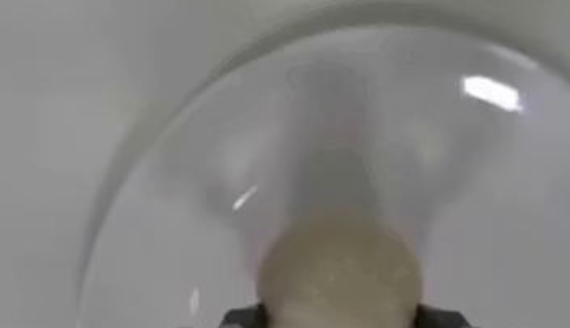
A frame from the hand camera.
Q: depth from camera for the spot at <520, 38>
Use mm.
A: 325
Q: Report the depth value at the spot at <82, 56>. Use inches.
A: 12.0
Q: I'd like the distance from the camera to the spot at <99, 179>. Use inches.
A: 11.9
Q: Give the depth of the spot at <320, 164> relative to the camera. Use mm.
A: 301
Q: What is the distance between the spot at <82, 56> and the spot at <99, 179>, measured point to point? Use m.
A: 0.069
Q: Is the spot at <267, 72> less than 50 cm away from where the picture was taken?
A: Yep
